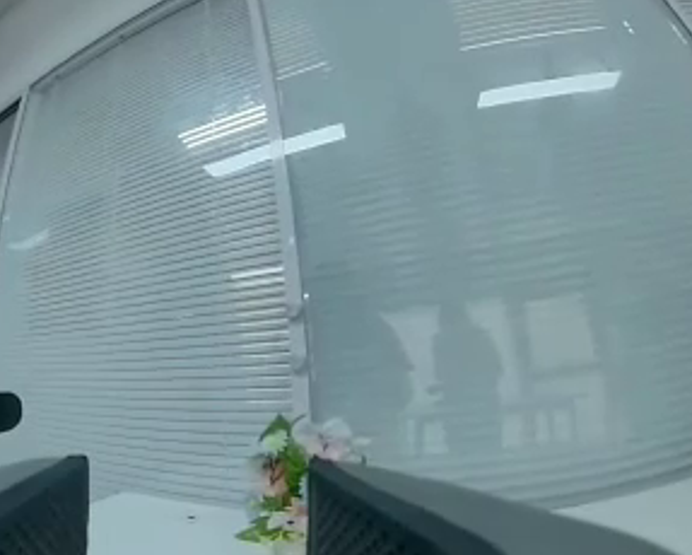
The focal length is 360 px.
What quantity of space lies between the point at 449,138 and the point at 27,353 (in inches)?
47.31

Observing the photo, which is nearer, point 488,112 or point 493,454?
point 493,454

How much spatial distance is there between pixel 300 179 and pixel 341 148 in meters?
0.11

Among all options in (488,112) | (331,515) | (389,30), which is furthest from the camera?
(389,30)

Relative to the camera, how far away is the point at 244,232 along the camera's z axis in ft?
2.48

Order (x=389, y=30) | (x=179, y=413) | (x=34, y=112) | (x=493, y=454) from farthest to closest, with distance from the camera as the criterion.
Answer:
(x=34, y=112)
(x=389, y=30)
(x=179, y=413)
(x=493, y=454)

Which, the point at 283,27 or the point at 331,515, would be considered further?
the point at 283,27

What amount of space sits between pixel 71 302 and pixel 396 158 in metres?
0.88

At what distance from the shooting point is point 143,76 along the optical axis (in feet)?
3.17

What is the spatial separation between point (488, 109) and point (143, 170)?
83.9 centimetres

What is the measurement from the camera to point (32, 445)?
2.183 ft

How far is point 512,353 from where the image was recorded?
25.02 inches

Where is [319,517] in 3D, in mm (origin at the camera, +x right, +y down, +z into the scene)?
(-3, 63, 88)

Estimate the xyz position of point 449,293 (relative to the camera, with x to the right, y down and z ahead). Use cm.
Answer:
(18.2, 2.7, 67.4)

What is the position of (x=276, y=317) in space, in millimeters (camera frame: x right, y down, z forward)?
(-131, 77, 699)

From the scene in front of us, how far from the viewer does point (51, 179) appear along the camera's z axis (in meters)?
0.91

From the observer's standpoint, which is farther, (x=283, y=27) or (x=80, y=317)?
(x=283, y=27)

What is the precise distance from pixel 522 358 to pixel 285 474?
0.45 meters

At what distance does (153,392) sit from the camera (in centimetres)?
68.2

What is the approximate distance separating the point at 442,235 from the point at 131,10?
1.37m

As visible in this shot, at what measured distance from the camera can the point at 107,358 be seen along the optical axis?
2.352 feet

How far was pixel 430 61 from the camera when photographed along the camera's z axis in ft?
2.61

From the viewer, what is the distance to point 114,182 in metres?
0.86
